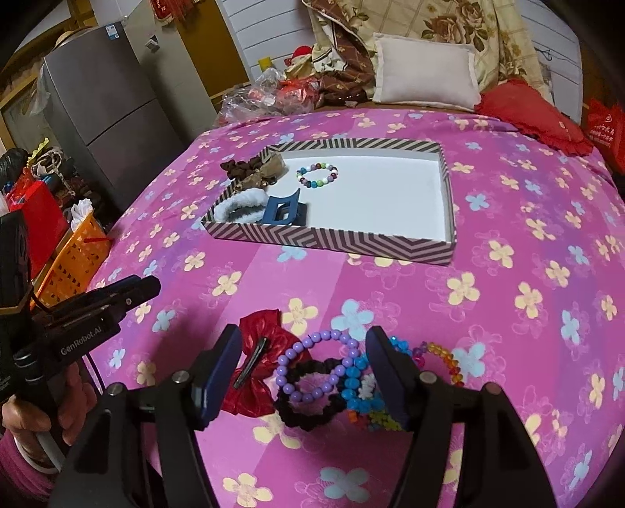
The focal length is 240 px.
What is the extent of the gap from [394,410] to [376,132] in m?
0.52

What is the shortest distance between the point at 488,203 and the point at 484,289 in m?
0.15

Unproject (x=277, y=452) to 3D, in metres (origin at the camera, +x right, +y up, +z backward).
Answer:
(-0.020, -0.153, -0.155)

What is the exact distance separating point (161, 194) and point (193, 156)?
176 millimetres

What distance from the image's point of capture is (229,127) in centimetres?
76.0

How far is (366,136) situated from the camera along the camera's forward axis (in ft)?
1.44

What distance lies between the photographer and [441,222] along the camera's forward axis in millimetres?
249

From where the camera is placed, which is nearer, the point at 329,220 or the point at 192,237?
the point at 329,220

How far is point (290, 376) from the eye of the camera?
18.7 cm

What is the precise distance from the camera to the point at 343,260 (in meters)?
0.26

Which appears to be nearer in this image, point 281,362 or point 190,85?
point 281,362

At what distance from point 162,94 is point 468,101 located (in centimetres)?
188.8

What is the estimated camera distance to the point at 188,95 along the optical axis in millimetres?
1205

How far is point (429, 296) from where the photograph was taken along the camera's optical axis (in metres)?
0.20

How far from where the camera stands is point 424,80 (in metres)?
0.55

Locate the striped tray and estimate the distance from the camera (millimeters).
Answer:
(332, 240), 253 millimeters

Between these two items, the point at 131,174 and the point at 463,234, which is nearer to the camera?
the point at 463,234

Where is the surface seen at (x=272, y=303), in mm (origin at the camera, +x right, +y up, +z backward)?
(-31, -38, -251)
